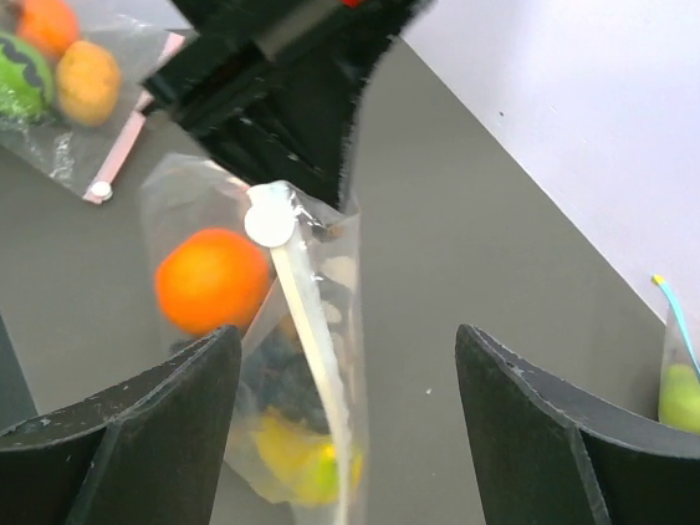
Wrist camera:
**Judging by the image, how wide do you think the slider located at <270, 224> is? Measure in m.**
I'd put it at 0.018 m.

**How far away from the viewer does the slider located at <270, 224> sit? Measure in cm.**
Close to 17.6 cm.

